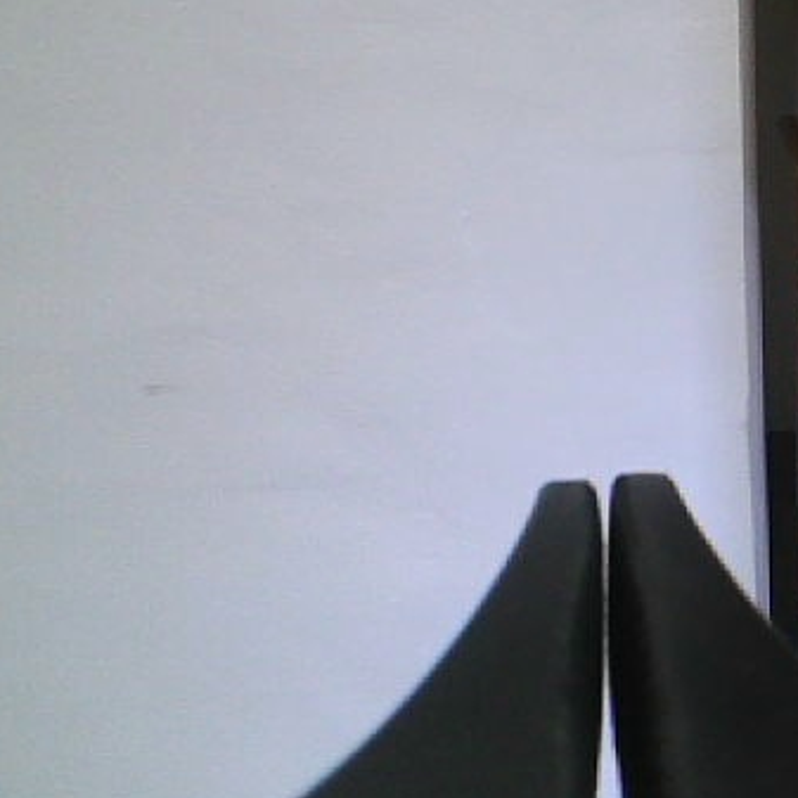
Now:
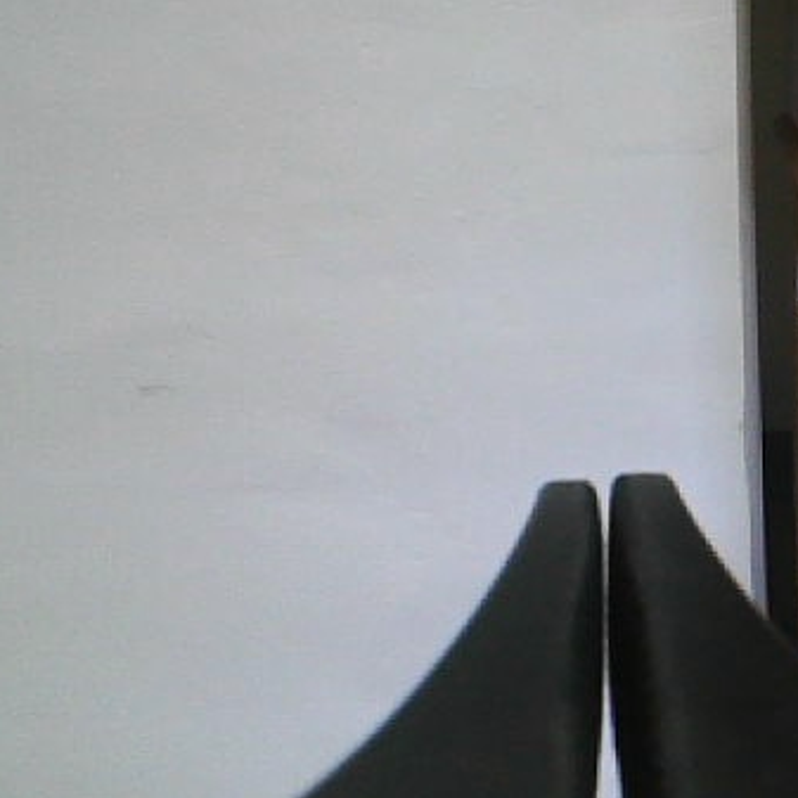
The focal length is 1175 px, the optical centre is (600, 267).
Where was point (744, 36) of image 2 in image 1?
[748, 37]
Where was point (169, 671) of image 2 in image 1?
[173, 670]
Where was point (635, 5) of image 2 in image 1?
[639, 6]
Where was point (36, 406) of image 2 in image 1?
[42, 405]
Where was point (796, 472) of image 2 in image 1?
out of view
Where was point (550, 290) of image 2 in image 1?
[554, 290]
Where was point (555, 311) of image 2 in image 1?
[559, 311]
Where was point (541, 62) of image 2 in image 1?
[545, 63]
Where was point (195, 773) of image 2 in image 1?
[199, 772]
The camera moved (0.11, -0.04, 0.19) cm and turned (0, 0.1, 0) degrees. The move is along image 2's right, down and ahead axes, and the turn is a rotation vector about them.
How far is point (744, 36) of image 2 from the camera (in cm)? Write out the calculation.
Same point in image 1: (748, 37)
Lens distortion: small
With the camera's turn undone = (748, 37) rotated by (0, -0.1, 0) degrees = (746, 37)
Shift in x = 746 - 744 = 2 px, too small to triangulate
Depth by eye ≈ 78.9 cm
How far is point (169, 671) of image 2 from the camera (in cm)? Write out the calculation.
Same point in image 1: (173, 670)
Lens distortion: small
With the camera's turn undone = (173, 670) rotated by (0, -0.1, 0) degrees = (171, 670)
Shift in x = 171 - 169 = 2 px, too small to triangulate
Depth by eye ≈ 99.9 cm
